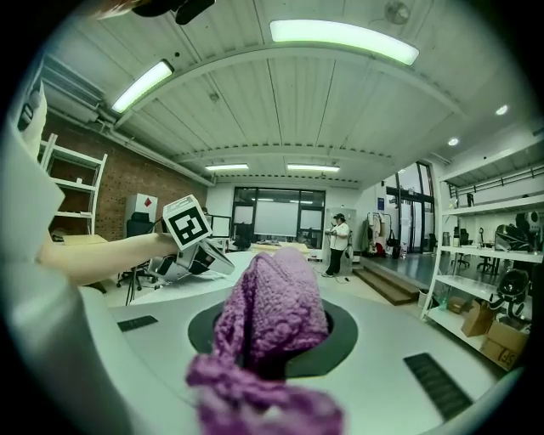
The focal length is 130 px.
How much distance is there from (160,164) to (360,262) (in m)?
6.79

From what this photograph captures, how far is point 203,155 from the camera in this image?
2.85 m

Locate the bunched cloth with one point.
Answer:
[277,310]

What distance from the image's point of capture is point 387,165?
2308 mm

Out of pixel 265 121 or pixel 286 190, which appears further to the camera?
pixel 286 190

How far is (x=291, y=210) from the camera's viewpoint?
4.74 meters

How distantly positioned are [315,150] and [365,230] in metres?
3.13

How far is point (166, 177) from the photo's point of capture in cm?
291.7

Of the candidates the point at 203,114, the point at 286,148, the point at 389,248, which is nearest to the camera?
the point at 203,114

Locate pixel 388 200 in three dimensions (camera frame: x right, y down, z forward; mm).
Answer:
(4316, -717, 3952)

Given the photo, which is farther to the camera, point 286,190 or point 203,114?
point 286,190

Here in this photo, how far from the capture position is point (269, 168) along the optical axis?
155.12 inches

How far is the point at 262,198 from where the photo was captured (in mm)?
4883

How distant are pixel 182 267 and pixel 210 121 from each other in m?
2.72

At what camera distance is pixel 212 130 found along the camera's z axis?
213.2cm

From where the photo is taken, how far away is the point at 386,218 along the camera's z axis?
12.298 ft

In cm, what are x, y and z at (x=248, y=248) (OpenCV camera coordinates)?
(-91.0, 102.1, 427.5)

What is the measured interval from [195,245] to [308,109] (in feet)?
7.42
